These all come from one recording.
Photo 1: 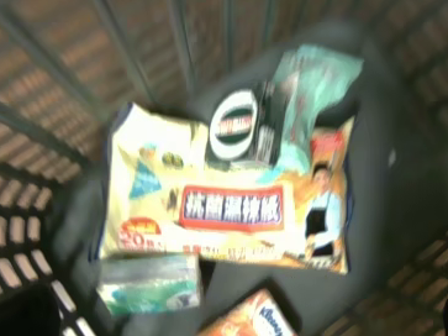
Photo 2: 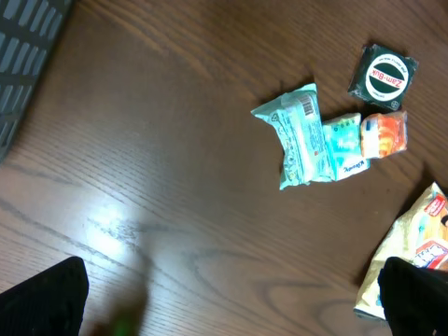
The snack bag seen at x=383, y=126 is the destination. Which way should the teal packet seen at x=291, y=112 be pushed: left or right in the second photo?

Right.

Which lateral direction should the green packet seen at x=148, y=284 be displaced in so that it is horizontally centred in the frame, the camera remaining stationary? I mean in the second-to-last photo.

Right.

